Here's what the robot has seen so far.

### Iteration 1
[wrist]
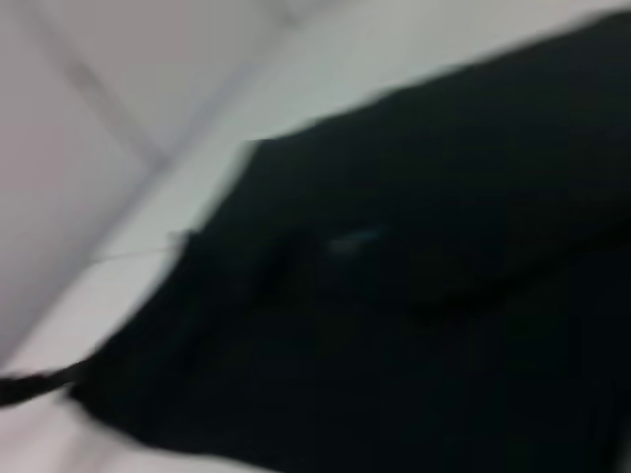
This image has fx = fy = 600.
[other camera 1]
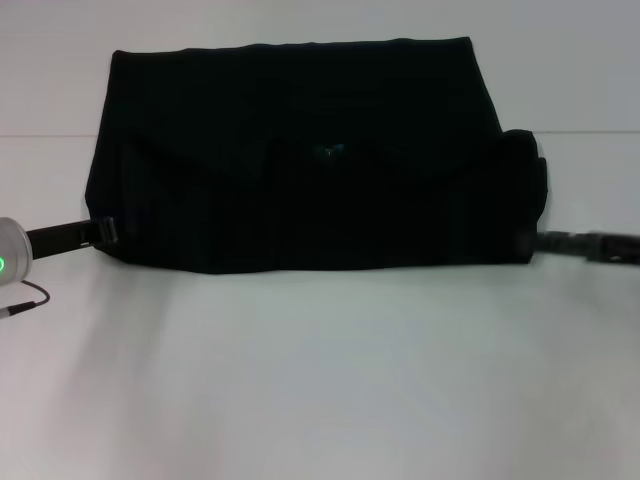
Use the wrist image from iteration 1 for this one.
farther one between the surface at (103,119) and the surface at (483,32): surface at (103,119)
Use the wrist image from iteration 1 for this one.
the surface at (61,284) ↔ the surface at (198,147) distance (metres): 0.31

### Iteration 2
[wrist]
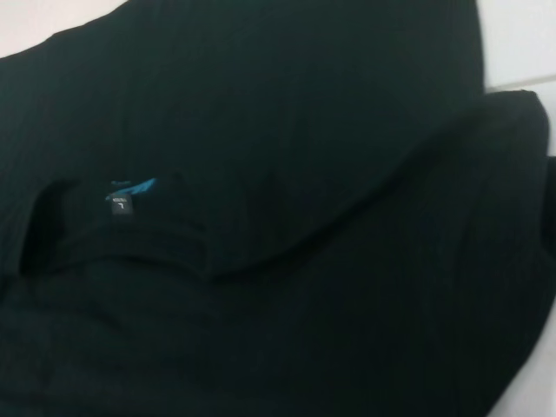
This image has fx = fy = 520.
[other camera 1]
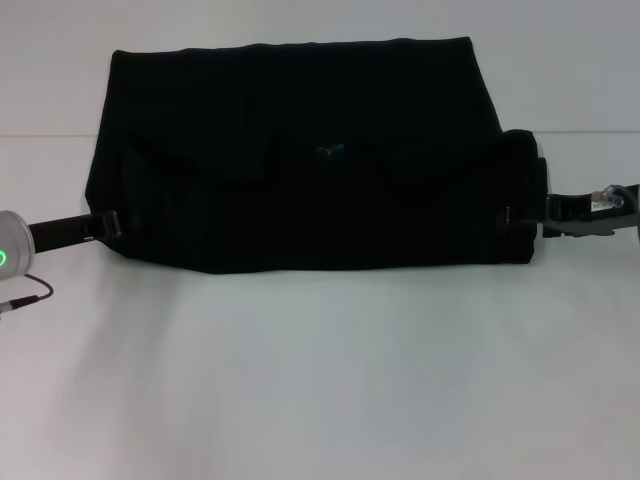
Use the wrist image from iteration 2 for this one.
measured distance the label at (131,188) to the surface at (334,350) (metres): 0.21
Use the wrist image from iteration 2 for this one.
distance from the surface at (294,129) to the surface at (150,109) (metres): 0.15
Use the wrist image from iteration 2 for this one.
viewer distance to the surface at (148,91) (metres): 0.45
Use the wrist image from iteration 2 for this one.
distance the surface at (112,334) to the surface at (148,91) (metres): 0.22
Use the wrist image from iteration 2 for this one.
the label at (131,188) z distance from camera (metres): 0.40
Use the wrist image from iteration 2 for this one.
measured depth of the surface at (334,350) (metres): 0.26
